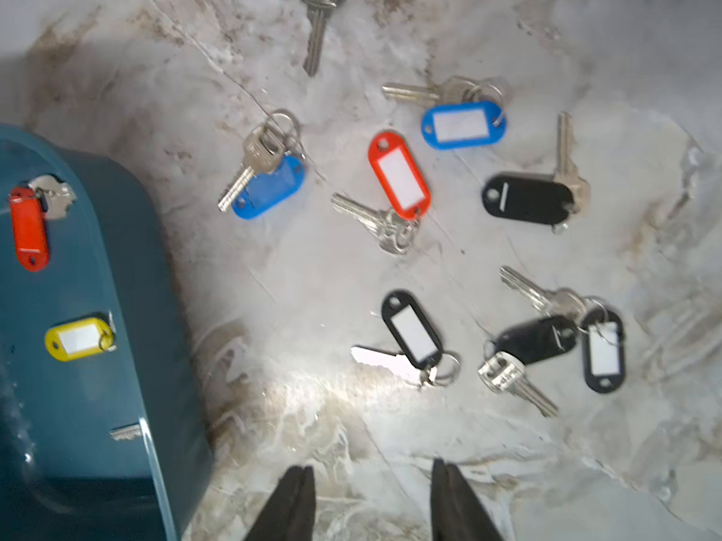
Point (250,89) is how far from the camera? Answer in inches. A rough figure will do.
around 9 in
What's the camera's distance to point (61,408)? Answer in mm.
around 281 mm
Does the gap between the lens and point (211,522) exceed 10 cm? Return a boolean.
true
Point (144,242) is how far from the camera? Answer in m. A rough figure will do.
around 0.22 m
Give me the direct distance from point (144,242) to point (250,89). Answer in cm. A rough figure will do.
around 10 cm
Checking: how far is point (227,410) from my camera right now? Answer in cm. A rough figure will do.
around 27 cm
